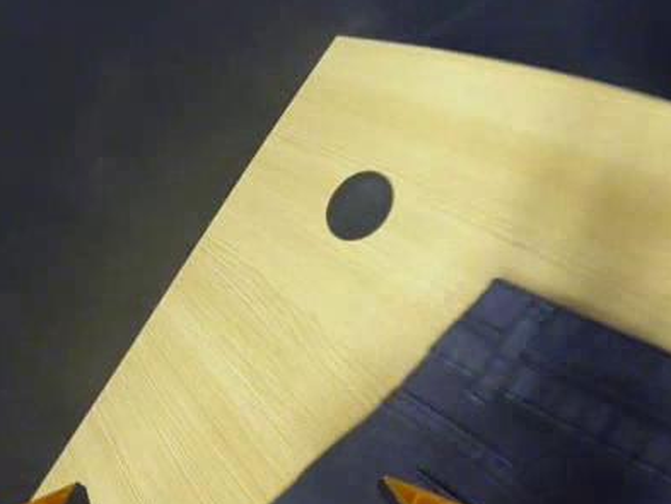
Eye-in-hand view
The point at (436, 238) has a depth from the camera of 13.2 inches.
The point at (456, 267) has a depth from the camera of 12.5 inches.
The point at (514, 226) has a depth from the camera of 12.0 inches.
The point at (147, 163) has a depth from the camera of 15.4 inches.
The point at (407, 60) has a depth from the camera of 16.6 inches.
